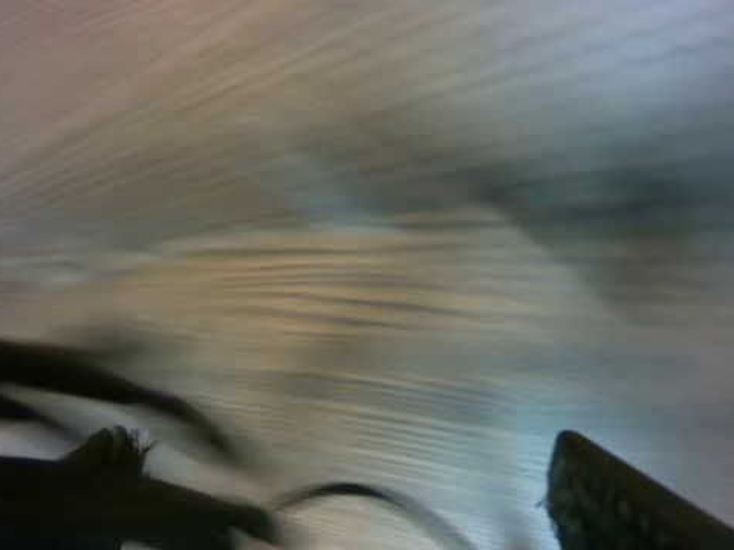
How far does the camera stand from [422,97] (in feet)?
0.64

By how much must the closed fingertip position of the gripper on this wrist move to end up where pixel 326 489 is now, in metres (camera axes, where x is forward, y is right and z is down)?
(0.150, -0.017, 0.072)

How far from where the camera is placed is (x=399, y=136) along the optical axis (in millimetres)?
202

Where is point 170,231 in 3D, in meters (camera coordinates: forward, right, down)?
(0.260, -0.105, -0.023)

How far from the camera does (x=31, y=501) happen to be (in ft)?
0.21

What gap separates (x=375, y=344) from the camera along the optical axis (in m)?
0.22

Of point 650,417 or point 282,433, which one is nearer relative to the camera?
point 650,417

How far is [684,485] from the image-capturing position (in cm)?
17.9

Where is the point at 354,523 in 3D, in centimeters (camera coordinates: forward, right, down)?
(24.1, -0.6, 12.1)

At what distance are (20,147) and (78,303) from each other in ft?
0.34

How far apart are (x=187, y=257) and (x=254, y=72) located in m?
0.10

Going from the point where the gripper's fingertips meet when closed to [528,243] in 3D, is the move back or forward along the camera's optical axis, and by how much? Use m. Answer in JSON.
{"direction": "forward", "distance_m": 0.093}

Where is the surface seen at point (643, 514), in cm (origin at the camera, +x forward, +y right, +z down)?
(6.6, 3.6, 3.1)

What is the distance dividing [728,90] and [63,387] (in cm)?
37.2

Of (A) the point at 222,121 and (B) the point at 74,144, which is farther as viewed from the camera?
(B) the point at 74,144

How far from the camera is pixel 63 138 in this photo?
0.930 feet

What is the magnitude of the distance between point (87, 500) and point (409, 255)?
5.99 inches

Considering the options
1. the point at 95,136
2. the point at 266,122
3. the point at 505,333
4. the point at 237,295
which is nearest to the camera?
the point at 505,333

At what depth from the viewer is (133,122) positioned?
25.9 cm

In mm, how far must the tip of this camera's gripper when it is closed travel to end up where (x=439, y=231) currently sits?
123

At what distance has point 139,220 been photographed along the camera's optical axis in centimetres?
26.8

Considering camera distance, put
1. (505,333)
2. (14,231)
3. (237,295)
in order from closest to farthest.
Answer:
(505,333) < (237,295) < (14,231)

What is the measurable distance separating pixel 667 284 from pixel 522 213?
0.179 feet

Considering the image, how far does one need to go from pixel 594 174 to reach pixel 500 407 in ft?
0.32

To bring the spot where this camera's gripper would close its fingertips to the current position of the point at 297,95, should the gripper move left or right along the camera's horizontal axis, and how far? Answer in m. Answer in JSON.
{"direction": "left", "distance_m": 0.028}

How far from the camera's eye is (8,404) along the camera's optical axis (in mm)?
342
